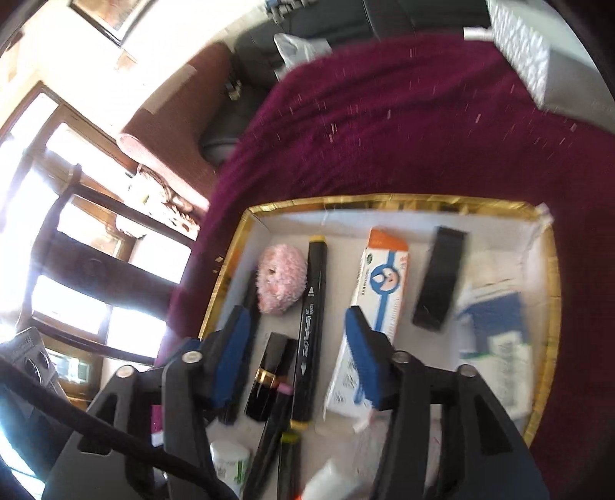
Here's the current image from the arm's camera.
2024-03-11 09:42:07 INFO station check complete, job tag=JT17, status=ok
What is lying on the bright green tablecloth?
The cloth is dark purple or maroon, not bright green, and a tray of small items is on it.
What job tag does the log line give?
The job tag in the log line is JT17.
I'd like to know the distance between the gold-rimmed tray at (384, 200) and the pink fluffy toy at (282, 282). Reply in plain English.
The distance of the gold-rimmed tray at (384, 200) from the pink fluffy toy at (282, 282) is about 9.1 centimetres.
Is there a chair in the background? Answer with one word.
Yes
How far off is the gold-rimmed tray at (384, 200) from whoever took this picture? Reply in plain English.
From where the picture was taken, the gold-rimmed tray at (384, 200) is about 14.0 centimetres away.
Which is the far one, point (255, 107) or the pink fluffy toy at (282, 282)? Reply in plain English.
Out of point (255, 107) and the pink fluffy toy at (282, 282), the one further from the camera is point (255, 107).
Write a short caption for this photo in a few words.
Gripper over a tray of small items
